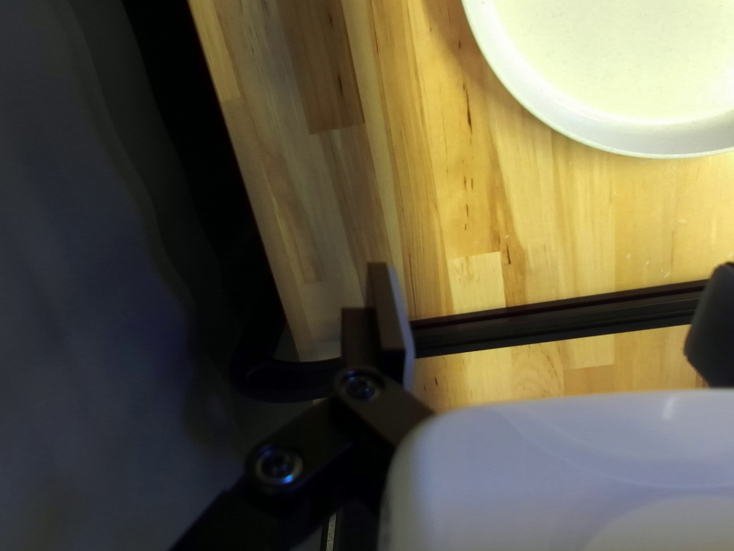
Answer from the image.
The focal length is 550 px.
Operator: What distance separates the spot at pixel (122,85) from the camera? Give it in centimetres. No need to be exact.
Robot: It's roughly 40 centimetres from the lens.
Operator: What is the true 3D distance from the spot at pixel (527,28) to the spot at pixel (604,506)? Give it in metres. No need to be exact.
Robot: About 0.29 metres.
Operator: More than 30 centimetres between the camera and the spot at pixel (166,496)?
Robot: Yes
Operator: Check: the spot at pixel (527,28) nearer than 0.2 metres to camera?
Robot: No
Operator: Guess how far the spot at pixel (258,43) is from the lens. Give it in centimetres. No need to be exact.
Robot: I'd estimate 31 centimetres.
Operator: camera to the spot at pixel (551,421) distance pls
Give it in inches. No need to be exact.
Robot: Approximately 3 inches.
